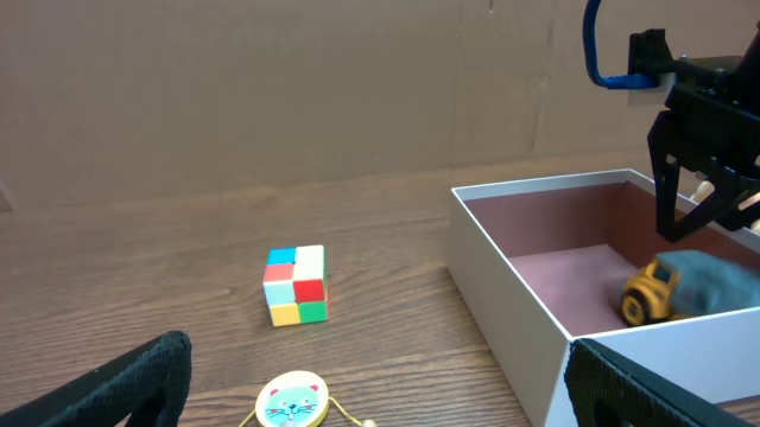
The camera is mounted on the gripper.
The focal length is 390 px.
- In an upside-down mirrored copy of this picture, flipped only top to bottom, which half holds the part of the box at (555, 236): left or right?
(A) left
(B) right
- B
- On which side should I place a label so it stays clear of the box at (555, 236), right or left?
(A) right
(B) left
- B
